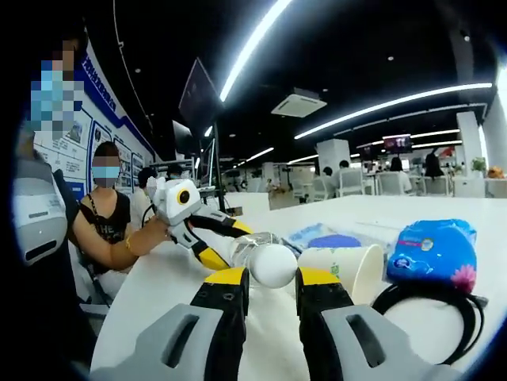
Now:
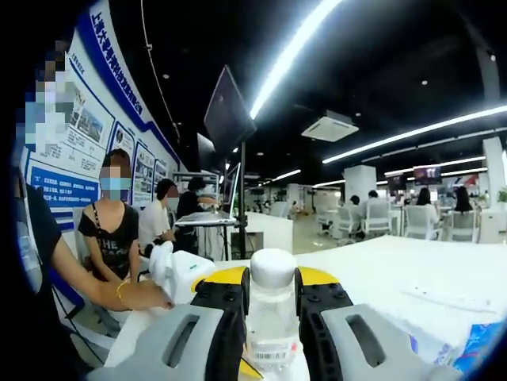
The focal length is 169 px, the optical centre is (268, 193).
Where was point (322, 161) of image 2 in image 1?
[294, 137]
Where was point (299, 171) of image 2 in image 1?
[272, 148]
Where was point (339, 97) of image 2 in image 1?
[306, 75]
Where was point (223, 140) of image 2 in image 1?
[197, 124]
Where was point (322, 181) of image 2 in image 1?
[295, 157]
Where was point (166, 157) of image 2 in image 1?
[142, 150]
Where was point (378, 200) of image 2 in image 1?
[350, 169]
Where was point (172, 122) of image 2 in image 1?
[144, 114]
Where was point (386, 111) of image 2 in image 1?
[354, 86]
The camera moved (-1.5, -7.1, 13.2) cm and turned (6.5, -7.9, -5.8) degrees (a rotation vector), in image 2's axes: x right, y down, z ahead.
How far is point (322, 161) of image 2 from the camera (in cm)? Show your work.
Same point in image 1: (294, 137)
Lens distortion: small
Corrected for the turn = (294, 137) rotated by (-6.5, 7.9, 5.8) degrees = (322, 160)
Parallax in y = 160 - 161 = -1 px, too small to triangulate
Depth by eye ~ 498.4 cm
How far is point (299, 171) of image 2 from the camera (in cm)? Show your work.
Same point in image 1: (272, 148)
Lens distortion: small
Corrected for the turn = (272, 148) rotated by (-6.5, 7.9, 5.8) degrees = (299, 169)
Parallax in y = 169 - 171 = -2 px, too small to triangulate
Depth by eye ~ 510.7 cm
